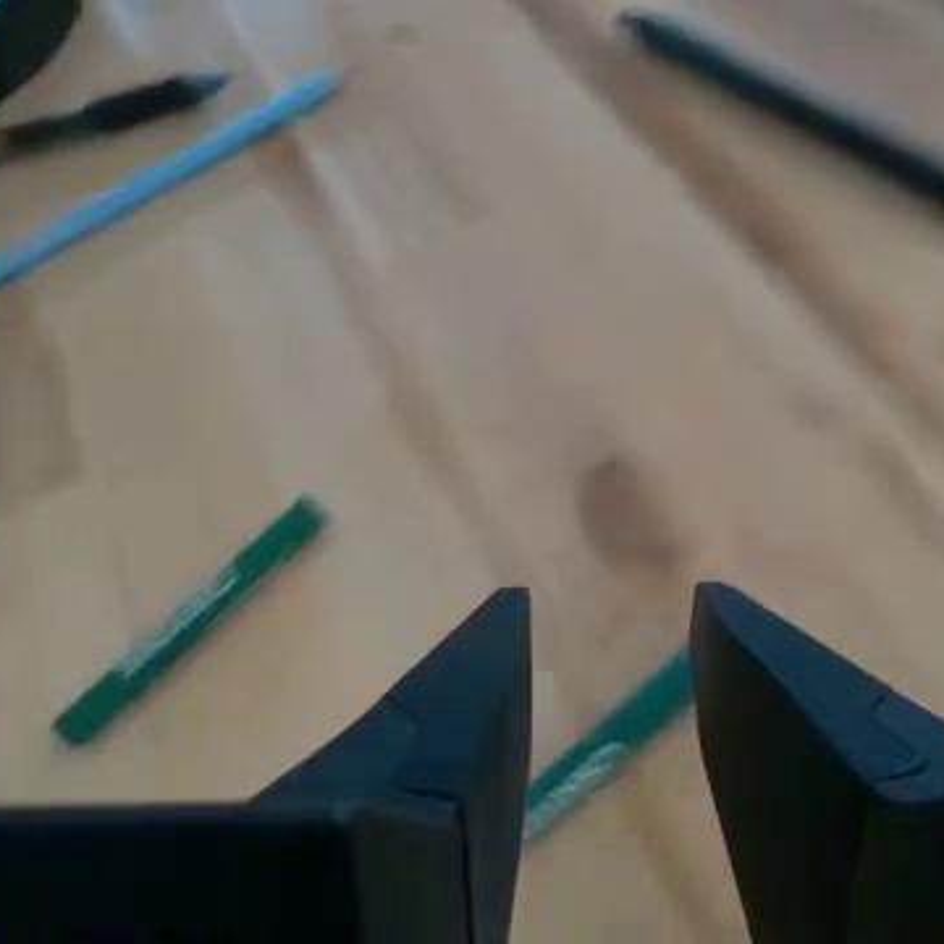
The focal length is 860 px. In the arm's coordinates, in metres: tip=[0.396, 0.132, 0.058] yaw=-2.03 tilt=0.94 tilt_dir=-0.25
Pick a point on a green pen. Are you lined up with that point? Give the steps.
Green pen: pixel (596, 756)
Spot straight below the gripper: (673, 741)
Error right in the picture ≈ -0.014 m
Error up in the picture ≈ -0.003 m
Picture right, in the arm's axes = (cos(yaw), sin(yaw)) = (cos(-2.03), sin(-2.03)) = (-0.443, -0.896)
Picture up, in the arm's axes = (-sin(yaw), cos(yaw)) = (0.896, -0.443)
Move = error right × picture right + error up × picture up = -0.014 × (-0.443, -0.896) + (-0.003) × (0.896, -0.443) = (0.004, 0.014) m
Target = tip + move = (0.396, 0.132) + (0.004, 0.014) = (0.400, 0.146) m
Length of the move = √(0.004² + 0.014²) = 0.015 m
Lined up (within 0.02 m)? 0.015 < 0.02, so yes
